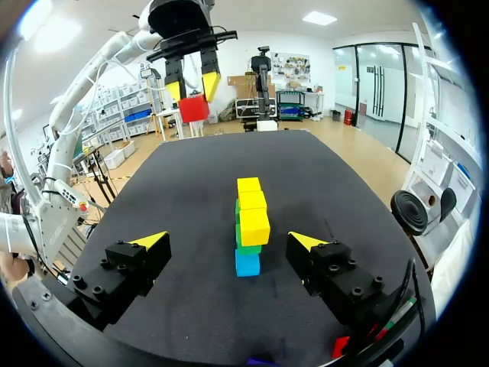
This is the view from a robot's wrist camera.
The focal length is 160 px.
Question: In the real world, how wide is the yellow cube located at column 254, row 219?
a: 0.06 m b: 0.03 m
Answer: b

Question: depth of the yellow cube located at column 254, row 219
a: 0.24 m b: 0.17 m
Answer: b

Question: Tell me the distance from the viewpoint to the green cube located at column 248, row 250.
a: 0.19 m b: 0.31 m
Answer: a

